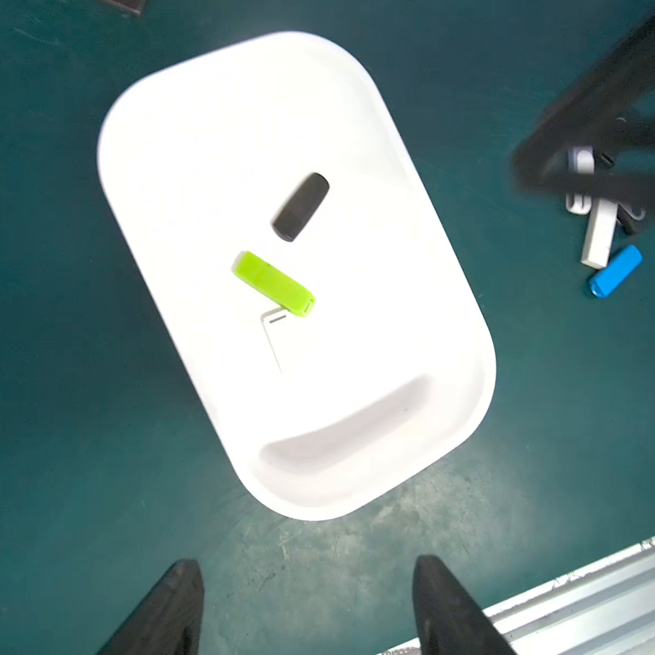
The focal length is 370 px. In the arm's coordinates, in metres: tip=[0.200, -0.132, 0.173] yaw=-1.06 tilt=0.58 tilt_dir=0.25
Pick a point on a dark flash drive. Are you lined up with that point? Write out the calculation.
Dark flash drive: at (307, 198)
Spot straight below the gripper: (273, 444)
Gap right in the picture ≈ 0.022 m
Gap up in the picture ≈ 0.160 m
Picture right, in the arm's axes = (cos(yaw), sin(yaw)) = (cos(-1.06), sin(-1.06)) = (0.489, -0.872)
Picture up, in the arm's axes = (-sin(yaw), cos(yaw)) = (0.872, 0.489)
Move = gap right * picture right + gap up * picture up = 0.022 * (0.489, -0.872) + 0.160 * (0.872, 0.489) = (0.150, 0.059) m
Target = tip + move = (0.200, -0.132) + (0.150, 0.059) = (0.350, -0.073) m
Length of the move = sqrt(0.150^2 + 0.059^2) = 0.161 m
Lined up (within 0.02 m)? 0.161 >= 0.02, so no
